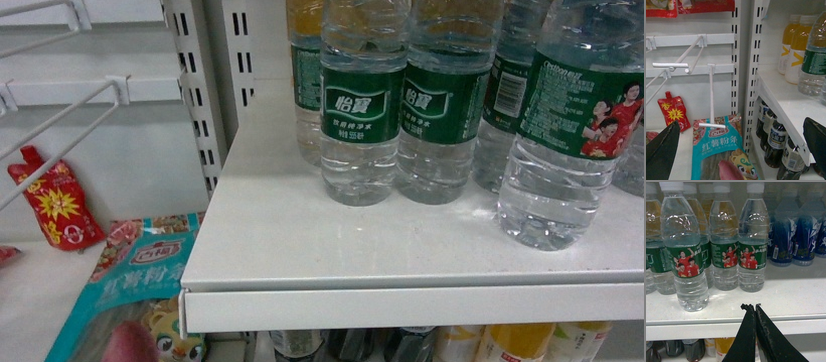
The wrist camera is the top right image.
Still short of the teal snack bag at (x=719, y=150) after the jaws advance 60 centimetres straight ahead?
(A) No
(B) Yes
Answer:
(A)
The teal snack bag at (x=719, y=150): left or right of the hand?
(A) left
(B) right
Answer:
(A)
